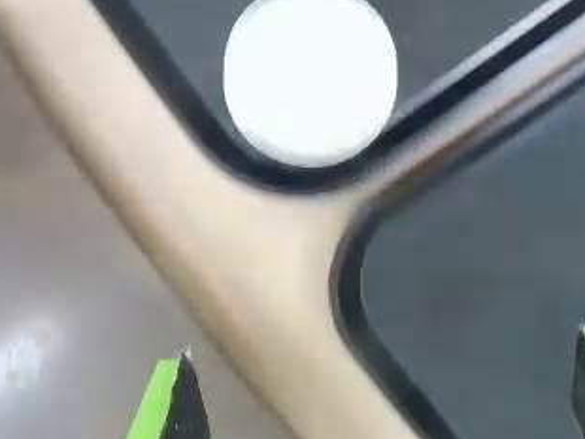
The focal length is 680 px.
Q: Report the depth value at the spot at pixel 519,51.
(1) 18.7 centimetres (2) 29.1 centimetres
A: 2
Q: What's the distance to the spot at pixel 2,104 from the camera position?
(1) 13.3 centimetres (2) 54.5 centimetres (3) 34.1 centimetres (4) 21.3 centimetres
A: 3
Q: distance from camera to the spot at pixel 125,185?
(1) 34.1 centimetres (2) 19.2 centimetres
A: 1
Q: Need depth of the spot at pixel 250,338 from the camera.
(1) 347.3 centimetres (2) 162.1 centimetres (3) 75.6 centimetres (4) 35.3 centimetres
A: 4
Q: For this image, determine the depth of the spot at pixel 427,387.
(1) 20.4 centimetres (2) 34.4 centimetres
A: 2
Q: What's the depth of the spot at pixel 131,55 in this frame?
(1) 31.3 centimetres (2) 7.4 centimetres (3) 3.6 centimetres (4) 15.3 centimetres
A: 1
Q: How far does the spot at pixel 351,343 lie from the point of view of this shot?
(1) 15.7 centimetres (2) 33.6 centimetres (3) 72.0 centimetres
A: 2
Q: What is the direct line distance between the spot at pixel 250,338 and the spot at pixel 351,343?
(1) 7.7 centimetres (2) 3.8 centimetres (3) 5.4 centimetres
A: 3
